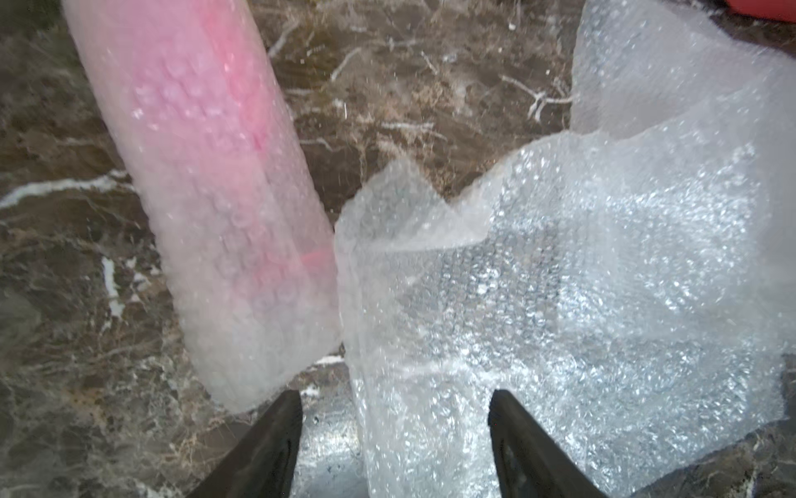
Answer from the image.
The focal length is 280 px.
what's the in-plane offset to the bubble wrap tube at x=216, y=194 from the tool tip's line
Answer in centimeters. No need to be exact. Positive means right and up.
[-8, +5]
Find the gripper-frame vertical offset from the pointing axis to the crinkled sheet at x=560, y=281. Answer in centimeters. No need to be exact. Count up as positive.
-5
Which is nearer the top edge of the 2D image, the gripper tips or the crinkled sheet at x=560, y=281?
The crinkled sheet at x=560, y=281
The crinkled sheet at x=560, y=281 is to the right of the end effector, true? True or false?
True
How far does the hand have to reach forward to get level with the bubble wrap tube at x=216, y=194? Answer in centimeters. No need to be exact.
7
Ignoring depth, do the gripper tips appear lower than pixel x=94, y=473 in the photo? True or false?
False
